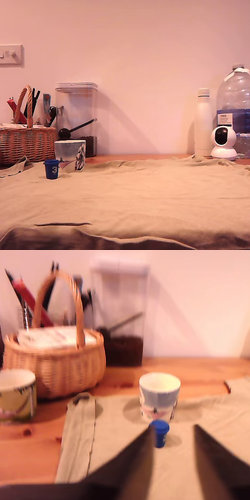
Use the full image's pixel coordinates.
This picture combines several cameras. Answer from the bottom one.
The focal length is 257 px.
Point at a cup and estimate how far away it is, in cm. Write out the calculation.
Location: (159, 395)
Edge pixels: (139, 396), (178, 396)
Size in the image = 178 - 139 = 39 px
Physical size ≈ 7.5 cm
Depth = focal length * physical size / size in the image = 257 * 7.5 / 39 = 49.4 cm
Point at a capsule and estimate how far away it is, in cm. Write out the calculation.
Location: (159, 433)
Edge pixels: (158, 419), (164, 445)
Size in the image = sqrt((164 - 158)^2 + (445 - 419)^2) = 27 px
Physical size ≈ 4.5 cm
Depth = focal length * physical size / size in the image = 257 * 4.5 / 27 = 42.8 cm
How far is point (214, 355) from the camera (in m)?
0.922
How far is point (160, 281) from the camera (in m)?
0.774
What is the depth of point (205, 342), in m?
0.894
